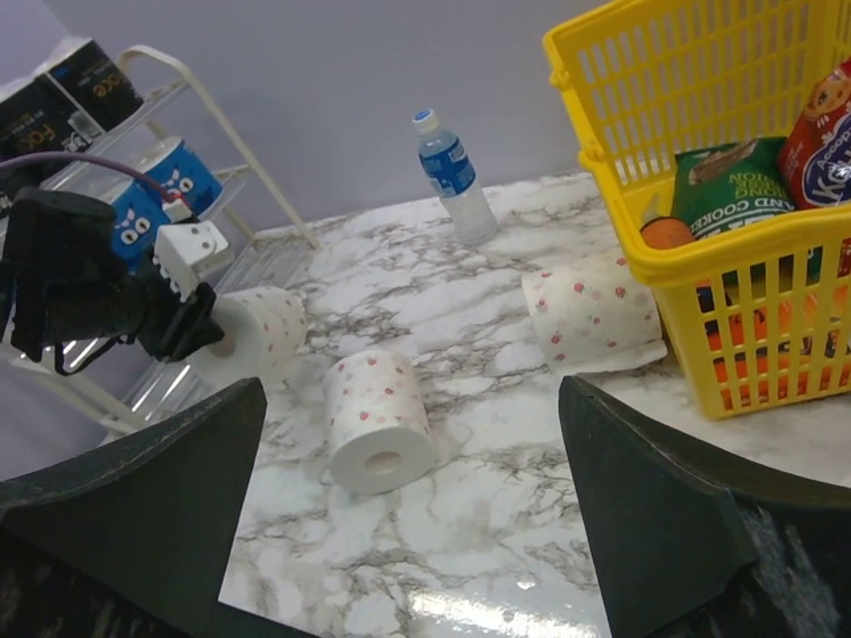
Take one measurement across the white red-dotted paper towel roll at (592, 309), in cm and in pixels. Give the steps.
Physical span ~ 11.5 cm
Opposite edges: (578, 260), (610, 370)
Span in pixels = sqrt((610 - 578)**2 + (370 - 260)**2) = 115 px
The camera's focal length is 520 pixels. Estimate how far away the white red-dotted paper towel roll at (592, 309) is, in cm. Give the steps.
Distance from the camera = focal length * physical span / span in pixels = 520 * 11.5 / 115 = 52.0 cm
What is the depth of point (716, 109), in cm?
64.9
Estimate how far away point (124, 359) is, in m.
0.96
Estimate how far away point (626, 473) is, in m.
0.10
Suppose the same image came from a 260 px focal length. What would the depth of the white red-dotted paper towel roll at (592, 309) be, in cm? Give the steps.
Distance from the camera = focal length * physical span / span in pixels = 260 * 11.5 / 115 = 26.0 cm
